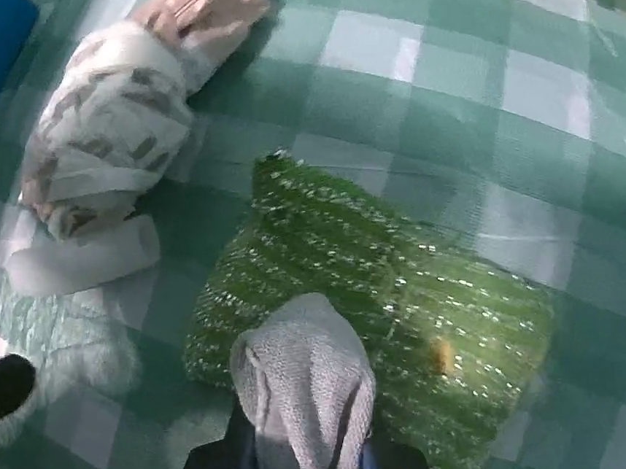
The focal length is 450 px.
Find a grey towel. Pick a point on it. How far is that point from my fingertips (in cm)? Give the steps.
Where the fingertips would meet: pixel (310, 419), depth ≈ 12.9 cm
Grey towel: pixel (302, 376), depth ≈ 10.1 cm
Ahead = object depth - fingertip depth = 10.1 - 12.9 = -2.8 cm
Right of the fingertips ≈ -0.2 cm
Down from the fingertips ≈ -1.8 cm
Distance = √(ahead² + right² + down²) = √((-2.8)² + (-0.2)² + (-1.8)²) = 3.3 cm
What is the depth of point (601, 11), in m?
0.135
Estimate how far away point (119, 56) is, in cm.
12.3
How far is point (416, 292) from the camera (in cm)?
13.0
